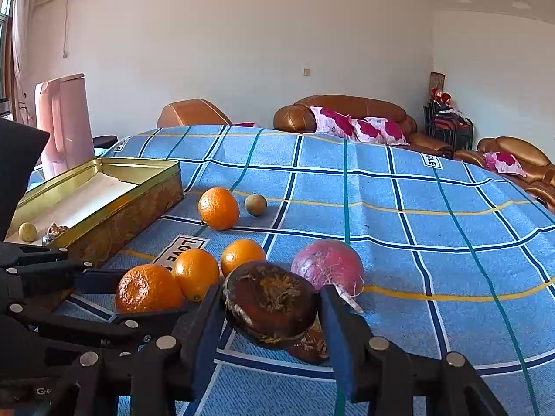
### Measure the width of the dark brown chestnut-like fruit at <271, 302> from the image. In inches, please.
Roughly 1.5 inches.

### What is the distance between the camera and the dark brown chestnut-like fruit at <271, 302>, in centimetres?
Roughly 10.2 centimetres.

